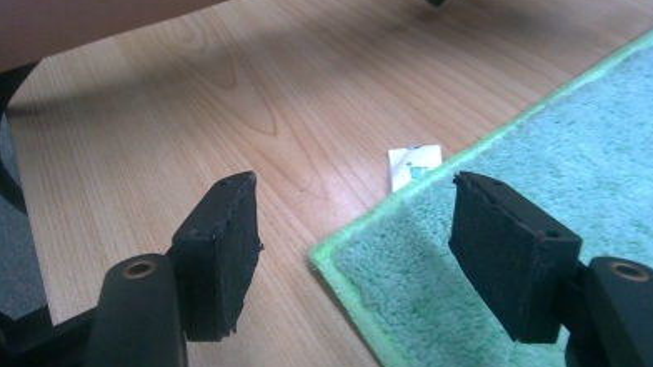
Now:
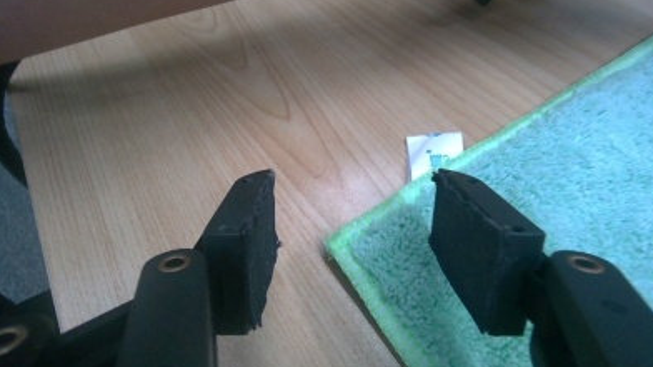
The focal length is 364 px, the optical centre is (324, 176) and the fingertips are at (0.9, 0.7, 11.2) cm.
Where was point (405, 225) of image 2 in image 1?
[385, 235]
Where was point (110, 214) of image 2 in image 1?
[105, 230]
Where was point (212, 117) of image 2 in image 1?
[202, 135]
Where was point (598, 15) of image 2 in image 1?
[557, 22]
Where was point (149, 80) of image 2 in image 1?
[141, 100]
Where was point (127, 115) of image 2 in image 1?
[121, 135]
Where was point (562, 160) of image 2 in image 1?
[533, 170]
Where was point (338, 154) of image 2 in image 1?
[323, 168]
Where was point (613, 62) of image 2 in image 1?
[584, 74]
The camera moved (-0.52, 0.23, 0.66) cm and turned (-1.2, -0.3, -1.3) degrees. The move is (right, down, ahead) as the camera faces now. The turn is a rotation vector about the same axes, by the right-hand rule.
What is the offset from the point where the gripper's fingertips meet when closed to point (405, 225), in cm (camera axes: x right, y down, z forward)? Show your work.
Same point in image 1: (385, 235)
Lens distortion: small
Without the rotation = (385, 235) rotated by (1.2, 0.3, 1.3) degrees = (385, 229)
Shift in x = 385 - 405 = -20 px
Pixels from centre = 385 - 324 = 61 px
Depth = (focal length * move right - pixels from centre * move ahead) / shift = (364 * (-0.52) - 61 * 0.66) / (-20) = (-189.28 - 40.26) / (-20) = -229.54 / (-20) = 11.5 cm
Right of the camera = (x - centre x) * depth / focal length = (405 - 324) * 11.5 / 364 = 2.6 cm
Down from the camera = (y - centre y) * depth / focal length = (225 - 176) * 11.5 / 364 = 1.5 cm
From the fingertips = (right, down, depth) - fingertips = (2.6, 1.5, 11.5) - (0.9, 0.7, 11.2) = (1.7, 0.8, 0.3) cm
Between the fingers? yes
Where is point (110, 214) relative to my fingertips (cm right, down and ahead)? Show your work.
Same point in image 1: (105, 230)
Lens distortion: small
Without the rotation = (105, 230) rotated by (1.2, 0.3, 1.3) degrees = (107, 217)
Shift in x = 107 - 110 = -3 px, too small to triangulate
Depth ~ 13.1 cm
Right of the camera = (x - centre x) * depth / focal length = (110 - 324) * 13.1 / 364 = -7.7 cm
Down from the camera = (y - centre y) * depth / focal length = (214 - 176) * 13.1 / 364 = 1.4 cm
From the fingertips = (right, down, depth) - fingertips = (-7.7, 1.4, 13.1) - (0.9, 0.7, 11.2) = (-8.6, 0.7, 1.9) cm
Between the fingers? no
